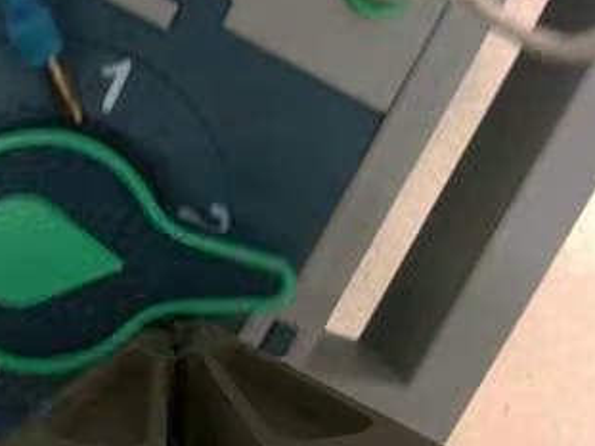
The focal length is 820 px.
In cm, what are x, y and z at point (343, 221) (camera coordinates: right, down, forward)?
(0.8, 0.0, 16.6)

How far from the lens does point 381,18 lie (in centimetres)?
15.9

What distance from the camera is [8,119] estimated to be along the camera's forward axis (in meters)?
0.142

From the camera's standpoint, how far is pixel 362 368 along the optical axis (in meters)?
0.178

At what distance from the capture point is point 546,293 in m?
0.285

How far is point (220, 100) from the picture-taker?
6.04 inches

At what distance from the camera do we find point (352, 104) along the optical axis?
0.161 m

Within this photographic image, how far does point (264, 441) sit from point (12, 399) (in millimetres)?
85

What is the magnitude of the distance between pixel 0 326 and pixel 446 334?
0.091 meters

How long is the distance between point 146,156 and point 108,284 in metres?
0.028

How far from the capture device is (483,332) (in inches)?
7.05

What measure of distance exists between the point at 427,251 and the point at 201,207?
0.182ft

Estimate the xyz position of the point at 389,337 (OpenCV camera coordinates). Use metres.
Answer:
(0.019, 0.025, 0.185)

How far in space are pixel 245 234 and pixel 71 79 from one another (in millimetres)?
45

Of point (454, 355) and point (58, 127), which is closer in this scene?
point (58, 127)

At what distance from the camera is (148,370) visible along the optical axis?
0.107m

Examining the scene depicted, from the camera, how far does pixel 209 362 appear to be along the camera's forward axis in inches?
4.29

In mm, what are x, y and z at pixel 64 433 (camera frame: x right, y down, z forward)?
(-27, 24, 90)

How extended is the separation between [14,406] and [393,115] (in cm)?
9.3
